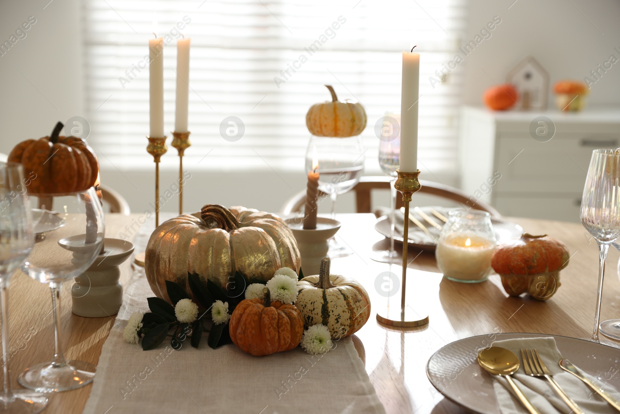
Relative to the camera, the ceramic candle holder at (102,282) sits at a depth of 43.2 inches.
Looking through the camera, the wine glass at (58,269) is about 36.2 inches away.
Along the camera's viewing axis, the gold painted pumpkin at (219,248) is 41.6 inches out.
